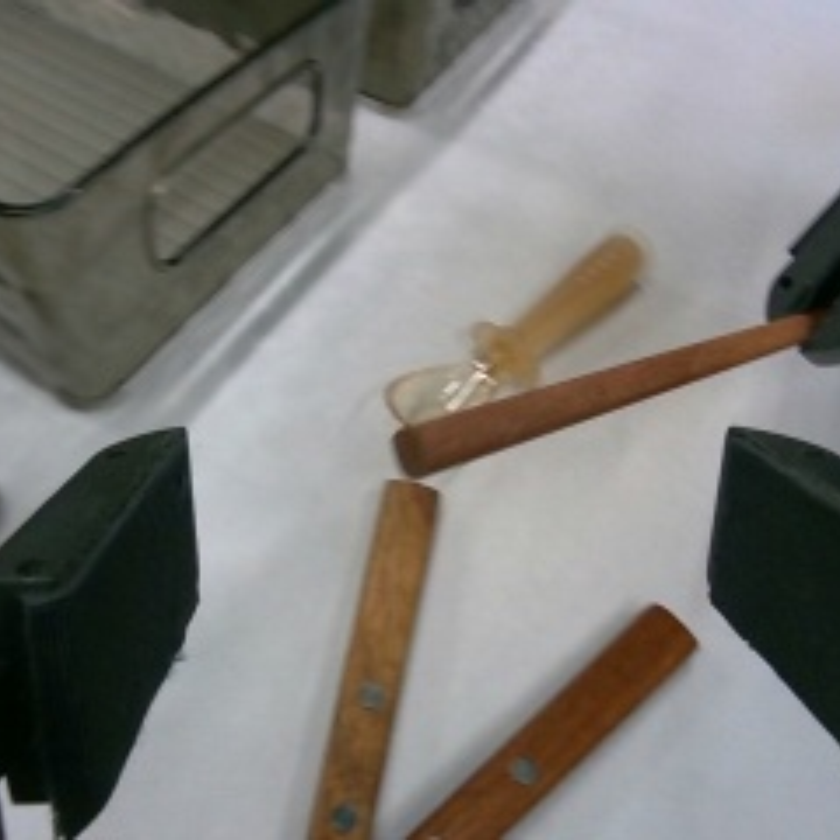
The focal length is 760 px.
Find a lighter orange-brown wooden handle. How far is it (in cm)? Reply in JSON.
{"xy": [393, 575], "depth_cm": 19.7}
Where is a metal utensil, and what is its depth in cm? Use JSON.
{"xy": [439, 390], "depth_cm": 24.5}
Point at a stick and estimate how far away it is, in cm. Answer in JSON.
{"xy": [481, 428], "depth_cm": 11.7}
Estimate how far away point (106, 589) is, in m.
0.071
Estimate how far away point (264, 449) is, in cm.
22.4
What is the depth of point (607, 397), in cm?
13.7
